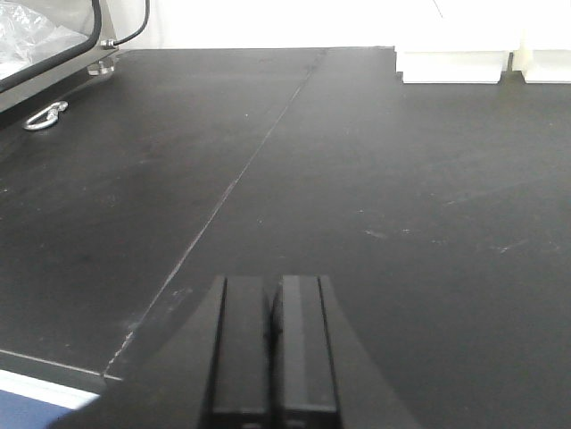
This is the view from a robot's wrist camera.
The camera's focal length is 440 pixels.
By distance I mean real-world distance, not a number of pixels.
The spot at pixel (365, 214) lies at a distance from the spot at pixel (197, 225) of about 5.9 in.
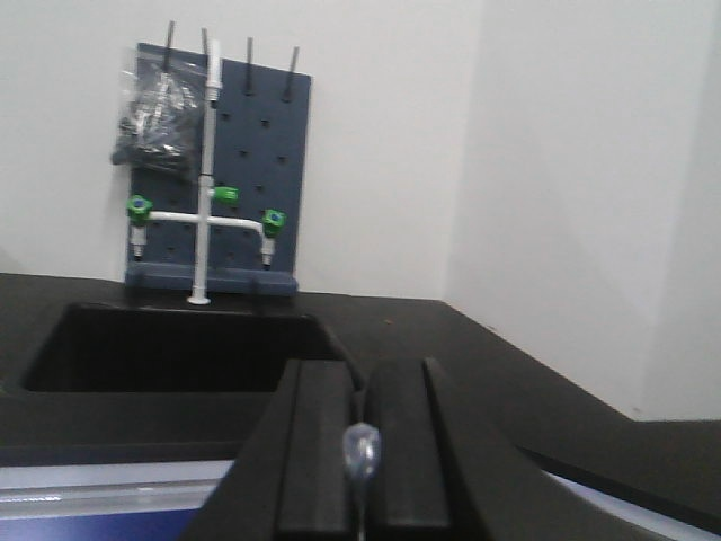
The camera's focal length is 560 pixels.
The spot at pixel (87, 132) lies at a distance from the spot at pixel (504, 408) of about 42.6 in.
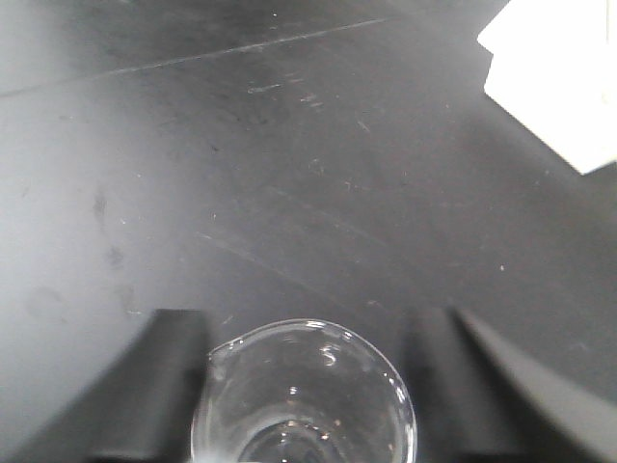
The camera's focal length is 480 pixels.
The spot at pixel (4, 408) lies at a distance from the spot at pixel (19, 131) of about 8.8 in.
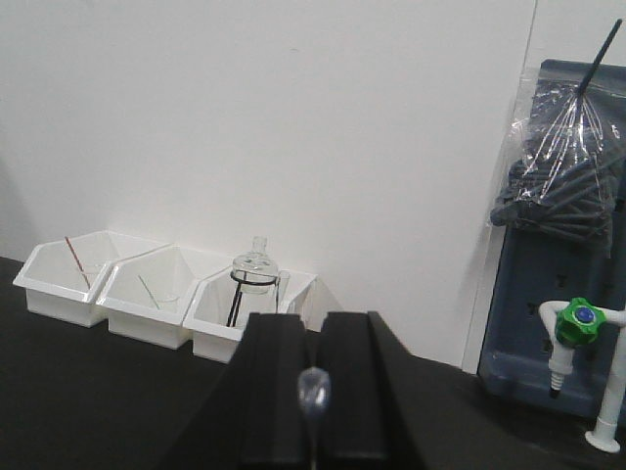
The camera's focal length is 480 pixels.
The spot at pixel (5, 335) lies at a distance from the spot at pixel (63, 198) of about 15.4 in.
